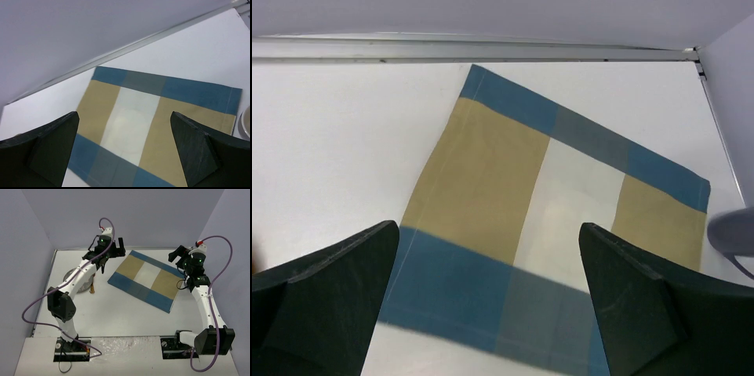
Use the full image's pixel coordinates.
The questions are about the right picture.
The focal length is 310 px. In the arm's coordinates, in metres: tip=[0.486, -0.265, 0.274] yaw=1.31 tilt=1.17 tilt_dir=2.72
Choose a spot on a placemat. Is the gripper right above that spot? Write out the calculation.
Placemat: at (542, 204)
Where the gripper would land: (427, 254)
Gap right in the picture ≈ 0.153 m
Gap up in the picture ≈ 0.074 m
Picture right, in the arm's axes = (cos(yaw), sin(yaw)) = (cos(1.31), sin(1.31)) = (0.258, 0.966)
Picture up, in the arm's axes = (-sin(yaw), cos(yaw)) = (-0.966, 0.258)
Move = gap right · picture right + gap up · picture up = 0.153 · (0.258, 0.966) + 0.074 · (-0.966, 0.258) = (-0.032, 0.167) m
New position = tip + move = (0.486, -0.265) + (-0.032, 0.167) = (0.454, -0.098) m
Length of the move = √((-0.032)² + 0.167²) = 0.170 m
Lined up (within 0.02 m)? 0.170 ≥ 0.02, so no
